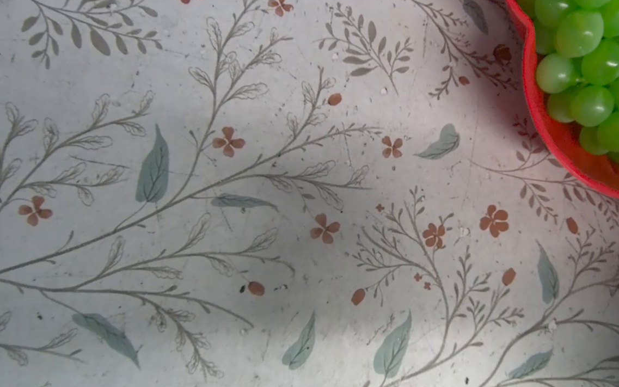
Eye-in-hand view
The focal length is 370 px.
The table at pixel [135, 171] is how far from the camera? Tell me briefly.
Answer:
The table at pixel [135, 171] sits about 7.5 inches away.
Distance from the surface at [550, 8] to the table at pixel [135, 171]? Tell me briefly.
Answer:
approx 8.0 inches
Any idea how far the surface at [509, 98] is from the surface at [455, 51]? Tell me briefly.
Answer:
~1.6 inches
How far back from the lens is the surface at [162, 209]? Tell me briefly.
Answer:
It's about 7.4 inches away.
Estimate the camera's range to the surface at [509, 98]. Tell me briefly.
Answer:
Around 7.8 inches.
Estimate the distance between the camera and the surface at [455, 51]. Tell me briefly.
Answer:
I'd estimate 8.0 inches.
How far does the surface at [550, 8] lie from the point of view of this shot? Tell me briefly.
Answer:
5.9 inches from the camera.
